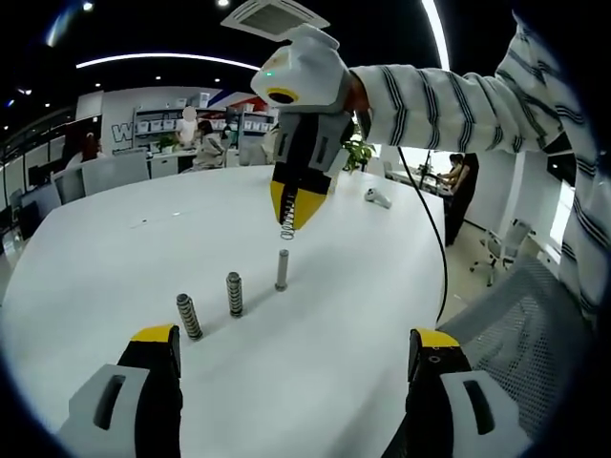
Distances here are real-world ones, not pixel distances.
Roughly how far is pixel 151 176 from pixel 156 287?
275.8cm

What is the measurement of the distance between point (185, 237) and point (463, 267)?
115.82 inches

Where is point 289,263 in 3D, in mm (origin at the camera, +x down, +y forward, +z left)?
(43, 326, 18)

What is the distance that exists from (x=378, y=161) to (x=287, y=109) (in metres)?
5.41

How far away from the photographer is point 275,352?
17.9cm

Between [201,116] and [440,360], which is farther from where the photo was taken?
[201,116]

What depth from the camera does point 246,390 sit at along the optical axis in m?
0.14

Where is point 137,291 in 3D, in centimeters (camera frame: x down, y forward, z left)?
(7.5, 20.6, 22.6)

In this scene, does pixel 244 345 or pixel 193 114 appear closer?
pixel 244 345

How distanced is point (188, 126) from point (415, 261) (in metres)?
4.76

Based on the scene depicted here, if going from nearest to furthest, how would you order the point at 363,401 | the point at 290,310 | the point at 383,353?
the point at 363,401, the point at 383,353, the point at 290,310

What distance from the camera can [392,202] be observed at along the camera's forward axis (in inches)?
33.20

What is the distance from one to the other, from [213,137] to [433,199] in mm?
2424

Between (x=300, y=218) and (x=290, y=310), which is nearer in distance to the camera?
(x=300, y=218)

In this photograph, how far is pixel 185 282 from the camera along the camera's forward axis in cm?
24.6

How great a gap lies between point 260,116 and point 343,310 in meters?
6.10

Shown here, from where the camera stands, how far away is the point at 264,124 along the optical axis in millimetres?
5184

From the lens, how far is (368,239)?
1.481 feet

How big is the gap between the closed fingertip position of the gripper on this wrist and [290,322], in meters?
0.11

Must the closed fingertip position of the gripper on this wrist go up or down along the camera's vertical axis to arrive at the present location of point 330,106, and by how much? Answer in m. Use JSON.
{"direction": "up", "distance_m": 0.175}

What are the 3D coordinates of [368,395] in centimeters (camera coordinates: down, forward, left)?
(14.9, 13.9, -6.4)

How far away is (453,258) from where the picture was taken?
2229 mm

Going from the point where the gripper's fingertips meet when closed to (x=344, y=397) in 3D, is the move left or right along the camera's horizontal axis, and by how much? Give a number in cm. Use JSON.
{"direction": "right", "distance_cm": 3.6}

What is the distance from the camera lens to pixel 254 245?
0.36 metres

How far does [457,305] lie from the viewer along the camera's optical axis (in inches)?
54.62

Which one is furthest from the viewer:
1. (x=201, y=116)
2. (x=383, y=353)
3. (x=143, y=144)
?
(x=201, y=116)

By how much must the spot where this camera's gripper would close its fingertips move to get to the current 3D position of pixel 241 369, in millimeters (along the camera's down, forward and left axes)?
(66, 39, 59)
